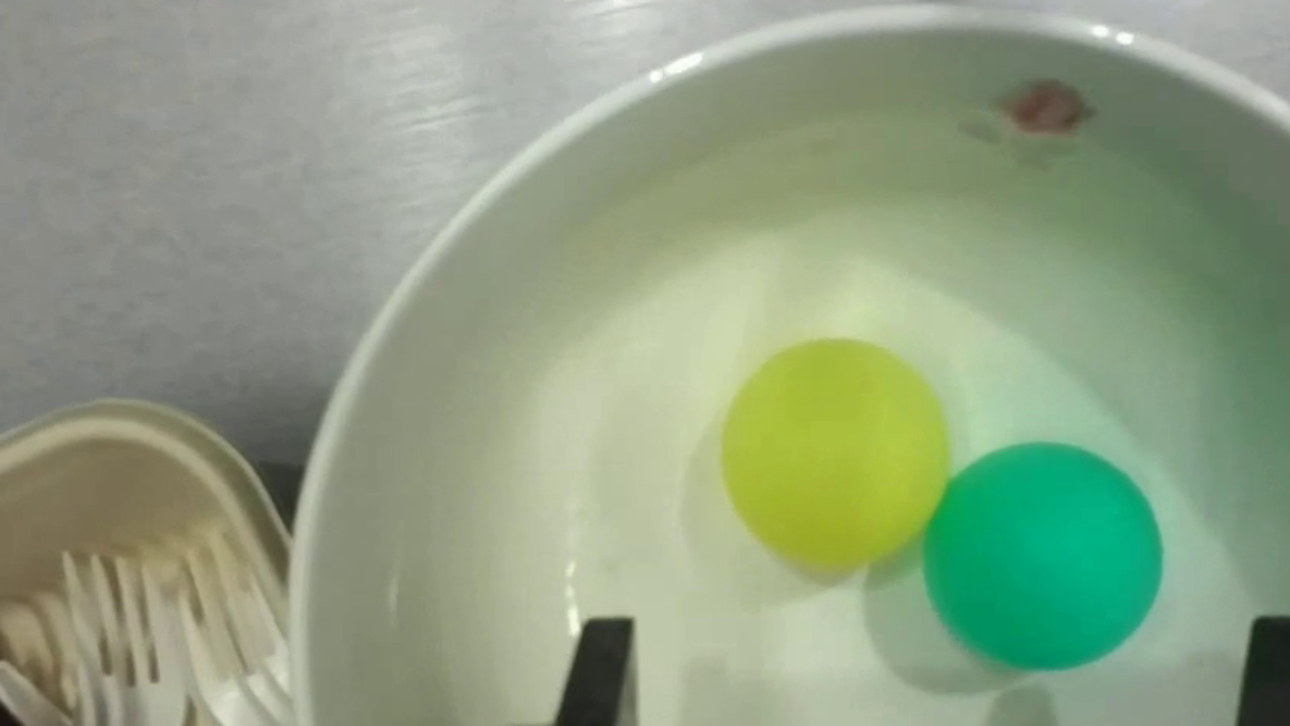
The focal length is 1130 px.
Any idea how wide the yellow ball near (835,452) is (centimetres)? -> About 4.0 centimeters
Tell me how far into the scene the yellow ball near (835,452) sits, measured from the camera. Answer in centimetres. -> About 19.2 centimeters
Compute the norm of the vector from the green ball near (1043,557) to the yellow ball near (835,452). Answer in centimetres. -> About 3.8 centimeters
